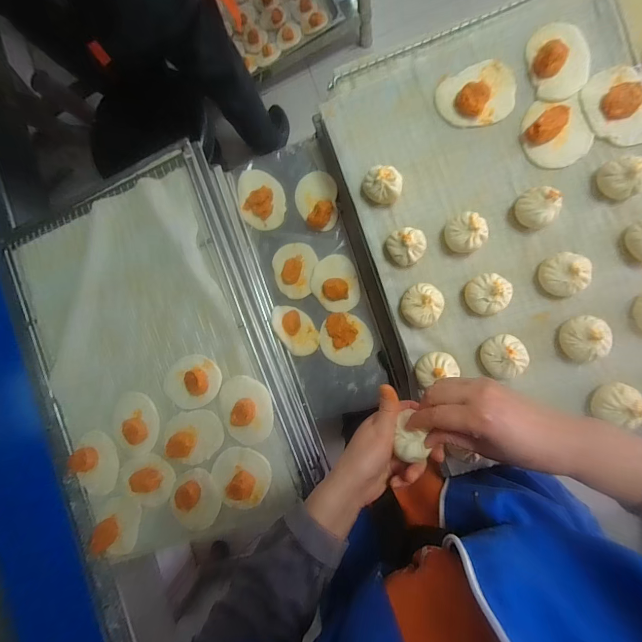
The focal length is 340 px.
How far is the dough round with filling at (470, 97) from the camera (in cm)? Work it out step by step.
Edge pixels: (434, 93), (516, 93)
Physical span: about 11.5 cm
Apparent span = 516 - 434 = 82 px
Depth = focal length * physical span / apparent span = 340 * 11.5 / 82 = 47.7 cm
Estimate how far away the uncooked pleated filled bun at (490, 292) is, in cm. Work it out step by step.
Edge pixels: (462, 294), (513, 294)
Physical span: about 7.1 cm
Apparent span = 513 - 462 = 51 px
Depth = focal length * physical span / apparent span = 340 * 7.1 / 51 = 47.3 cm
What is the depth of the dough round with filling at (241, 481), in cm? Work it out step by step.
Edge pixels: (241, 446), (241, 509)
Physical span: about 9.9 cm
Apparent span = 509 - 446 = 63 px
Depth = focal length * physical span / apparent span = 340 * 9.9 / 63 = 53.4 cm
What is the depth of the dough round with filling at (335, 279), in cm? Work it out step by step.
Edge pixels: (335, 254), (335, 312)
Physical span: about 10.5 cm
Apparent span = 312 - 254 = 58 px
Depth = focal length * physical span / apparent span = 340 * 10.5 / 58 = 61.6 cm
